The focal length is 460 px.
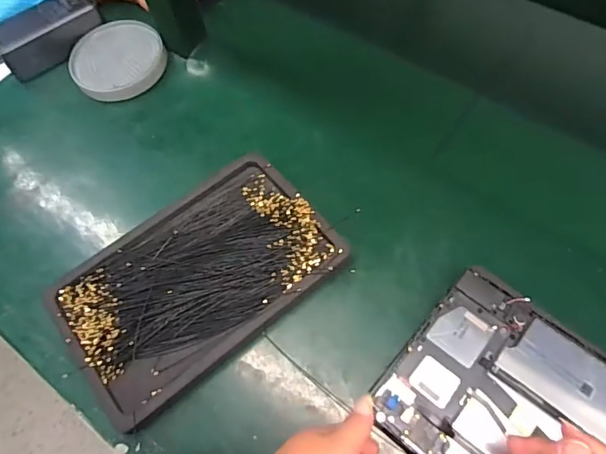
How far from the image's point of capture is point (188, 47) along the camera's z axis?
1.844 ft

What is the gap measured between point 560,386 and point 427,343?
0.102 metres

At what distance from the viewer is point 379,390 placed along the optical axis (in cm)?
36.1

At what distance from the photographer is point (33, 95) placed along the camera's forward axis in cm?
55.5

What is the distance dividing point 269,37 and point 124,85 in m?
0.180

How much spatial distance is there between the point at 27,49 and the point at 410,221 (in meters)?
0.480

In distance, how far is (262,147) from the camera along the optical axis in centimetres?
49.7

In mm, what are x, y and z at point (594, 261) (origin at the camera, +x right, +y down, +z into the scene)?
(271, 32, 431)

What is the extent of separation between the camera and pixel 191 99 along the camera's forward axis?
538 millimetres

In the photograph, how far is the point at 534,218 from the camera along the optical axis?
1.469 feet

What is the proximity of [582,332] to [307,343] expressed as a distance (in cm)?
23.7

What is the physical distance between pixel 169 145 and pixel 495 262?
1.165ft

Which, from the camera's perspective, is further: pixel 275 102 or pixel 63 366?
pixel 275 102

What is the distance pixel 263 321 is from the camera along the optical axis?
1.334ft

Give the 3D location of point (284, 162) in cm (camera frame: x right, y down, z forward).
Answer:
(-1.9, -6.7, 48.5)

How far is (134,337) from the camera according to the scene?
1.291ft

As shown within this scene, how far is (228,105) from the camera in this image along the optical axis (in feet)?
1.732

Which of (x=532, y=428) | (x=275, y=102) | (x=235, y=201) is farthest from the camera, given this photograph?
(x=275, y=102)

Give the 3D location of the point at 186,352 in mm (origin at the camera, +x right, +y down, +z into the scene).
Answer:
(-100, 108, 396)

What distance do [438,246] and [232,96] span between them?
0.285 metres

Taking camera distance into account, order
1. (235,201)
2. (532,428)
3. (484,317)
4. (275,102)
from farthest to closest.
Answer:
(275,102) > (235,201) > (484,317) > (532,428)

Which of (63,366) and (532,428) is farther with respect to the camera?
(63,366)

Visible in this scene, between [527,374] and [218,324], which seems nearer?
[527,374]
